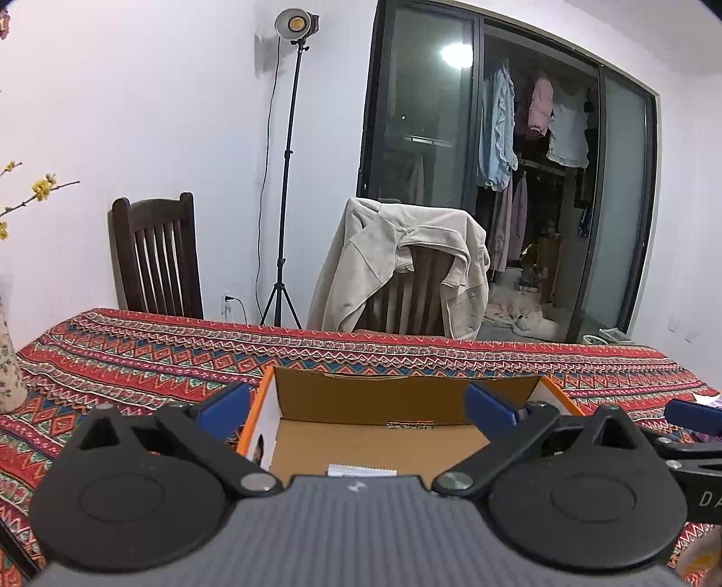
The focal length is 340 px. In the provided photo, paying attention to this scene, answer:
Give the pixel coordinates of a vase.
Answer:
[9, 370]

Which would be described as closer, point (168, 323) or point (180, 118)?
point (168, 323)

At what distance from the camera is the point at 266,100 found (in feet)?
4.78

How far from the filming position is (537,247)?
3545 millimetres

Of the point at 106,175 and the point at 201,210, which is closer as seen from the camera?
the point at 106,175

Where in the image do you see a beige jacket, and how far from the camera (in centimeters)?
[376,252], 109.2 centimeters

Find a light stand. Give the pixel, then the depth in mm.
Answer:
[285,180], 1610 mm

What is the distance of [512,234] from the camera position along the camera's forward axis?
2982mm

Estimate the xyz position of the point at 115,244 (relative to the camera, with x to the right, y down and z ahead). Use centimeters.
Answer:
(-57.6, -13.2, 64.2)

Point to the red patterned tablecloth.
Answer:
[149, 357]

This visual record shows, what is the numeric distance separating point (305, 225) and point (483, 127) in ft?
5.38

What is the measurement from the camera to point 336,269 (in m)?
1.10

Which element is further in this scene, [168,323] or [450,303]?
[450,303]

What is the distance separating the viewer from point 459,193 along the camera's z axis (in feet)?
6.19

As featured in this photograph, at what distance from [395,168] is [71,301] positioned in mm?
1755

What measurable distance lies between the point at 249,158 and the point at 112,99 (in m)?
0.96

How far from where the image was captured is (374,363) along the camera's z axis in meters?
0.52

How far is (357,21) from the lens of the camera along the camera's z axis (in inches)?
56.66

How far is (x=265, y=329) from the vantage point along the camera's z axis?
0.58 meters

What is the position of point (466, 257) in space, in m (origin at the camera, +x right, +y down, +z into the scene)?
(0.362, -0.146, 1.083)

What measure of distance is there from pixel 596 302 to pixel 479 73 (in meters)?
1.86

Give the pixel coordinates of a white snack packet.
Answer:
[361, 471]
